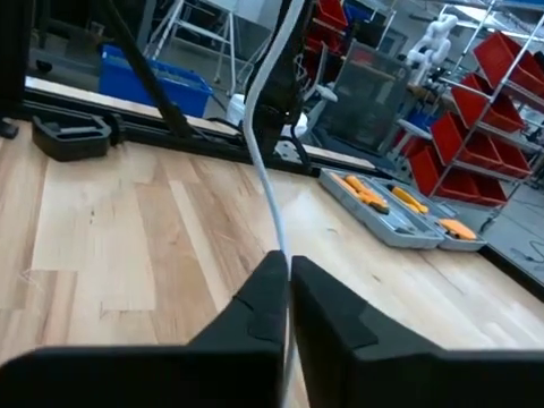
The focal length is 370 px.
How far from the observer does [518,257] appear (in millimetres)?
3416

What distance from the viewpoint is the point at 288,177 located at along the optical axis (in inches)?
23.88

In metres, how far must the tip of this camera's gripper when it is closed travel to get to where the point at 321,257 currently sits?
0.32

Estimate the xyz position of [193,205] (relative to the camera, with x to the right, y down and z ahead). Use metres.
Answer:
(-0.089, 0.002, 0.411)

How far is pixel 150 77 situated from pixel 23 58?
14.1cm

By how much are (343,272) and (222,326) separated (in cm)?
36.4

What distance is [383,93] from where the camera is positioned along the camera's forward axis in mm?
2489

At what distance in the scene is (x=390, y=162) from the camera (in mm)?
2299

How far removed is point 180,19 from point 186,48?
328mm

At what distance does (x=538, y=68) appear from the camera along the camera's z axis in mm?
2915

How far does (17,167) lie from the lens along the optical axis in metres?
0.34

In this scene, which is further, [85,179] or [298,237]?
[298,237]

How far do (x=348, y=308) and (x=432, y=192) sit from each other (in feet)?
10.74

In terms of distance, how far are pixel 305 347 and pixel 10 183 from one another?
343 mm

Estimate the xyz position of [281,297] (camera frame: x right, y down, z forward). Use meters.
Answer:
(0.002, 0.019, 0.074)

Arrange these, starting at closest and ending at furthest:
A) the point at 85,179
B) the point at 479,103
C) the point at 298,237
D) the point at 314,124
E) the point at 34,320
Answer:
the point at 34,320 < the point at 85,179 < the point at 298,237 < the point at 314,124 < the point at 479,103

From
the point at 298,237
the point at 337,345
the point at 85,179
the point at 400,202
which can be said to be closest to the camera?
the point at 337,345

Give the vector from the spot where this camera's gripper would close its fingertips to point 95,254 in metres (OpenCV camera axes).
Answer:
(-0.145, 0.021, 0.174)

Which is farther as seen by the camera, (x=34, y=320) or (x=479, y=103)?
(x=479, y=103)

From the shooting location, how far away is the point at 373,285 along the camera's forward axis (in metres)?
0.41

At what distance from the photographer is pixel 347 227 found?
52.6cm

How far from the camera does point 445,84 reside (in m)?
3.21

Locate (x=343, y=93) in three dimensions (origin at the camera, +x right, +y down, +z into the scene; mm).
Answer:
(467, -721, 2421)

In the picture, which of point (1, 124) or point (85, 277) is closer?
point (85, 277)

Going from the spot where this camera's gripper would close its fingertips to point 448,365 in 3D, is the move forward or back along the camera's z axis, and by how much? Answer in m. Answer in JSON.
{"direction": "back", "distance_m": 0.074}

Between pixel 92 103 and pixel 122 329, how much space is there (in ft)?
1.28

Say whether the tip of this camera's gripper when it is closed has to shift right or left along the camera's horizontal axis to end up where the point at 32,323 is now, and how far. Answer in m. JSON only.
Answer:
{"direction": "left", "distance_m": 0.150}
